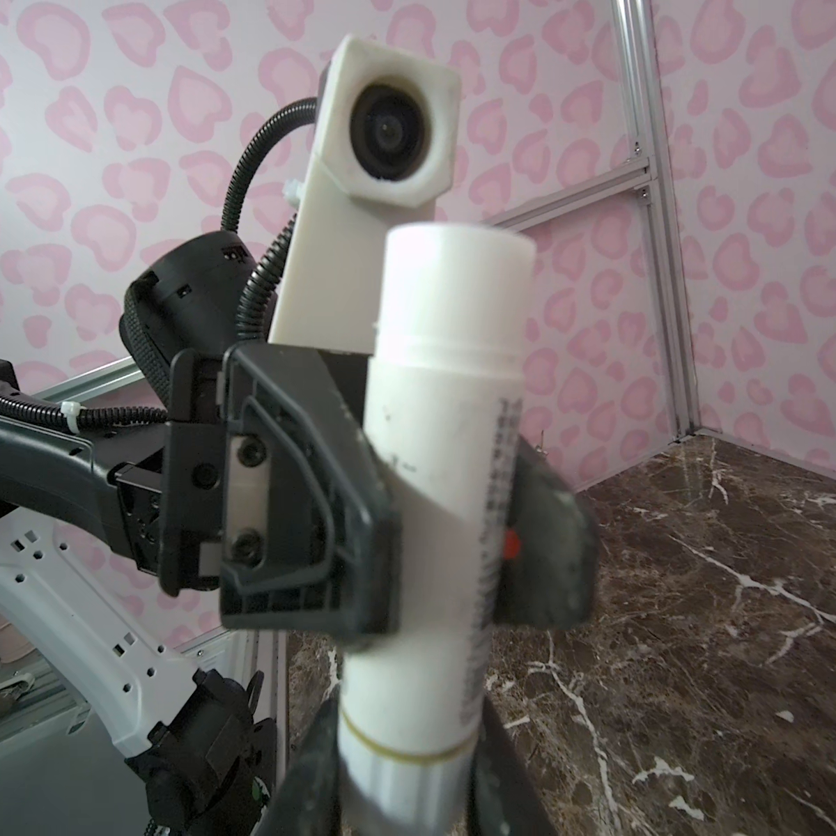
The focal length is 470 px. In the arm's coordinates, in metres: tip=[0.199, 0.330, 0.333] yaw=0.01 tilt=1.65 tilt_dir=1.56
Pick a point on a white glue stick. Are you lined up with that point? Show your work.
White glue stick: at (443, 373)
Where the gripper would land if lowered straight down: (394, 686)
Gap right in the image ≈ 0.027 m
Gap up in the image ≈ -0.004 m
Image right, in the arm's axes = (cos(yaw), sin(yaw)) = (cos(0.01), sin(0.01)) = (1.000, 0.010)
Image up, in the arm's axes = (-sin(yaw), cos(yaw)) = (-0.010, 1.000)
Move = gap right × image right + gap up × image up = 0.027 × (1.000, 0.010) + (-0.004) × (-0.010, 1.000) = (0.027, -0.004) m
Target = tip + move = (0.199, 0.330) + (0.027, -0.004) = (0.226, 0.326) m
Distance to move = √(0.027² + (-0.004)²) = 0.027 m
Lined up (within 0.02 m)? 0.027 ≥ 0.02, so no
